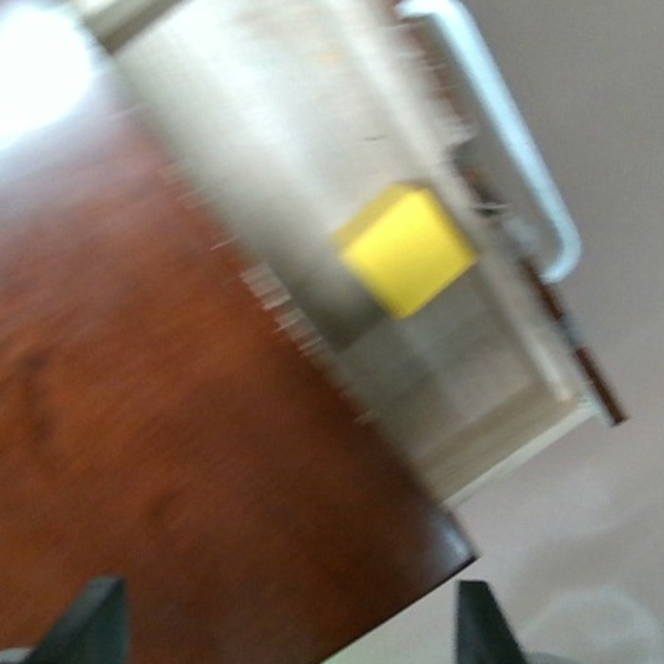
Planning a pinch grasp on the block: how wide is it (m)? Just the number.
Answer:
0.055
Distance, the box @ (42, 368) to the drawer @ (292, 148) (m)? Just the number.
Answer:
0.175
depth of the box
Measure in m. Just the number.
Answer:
0.282
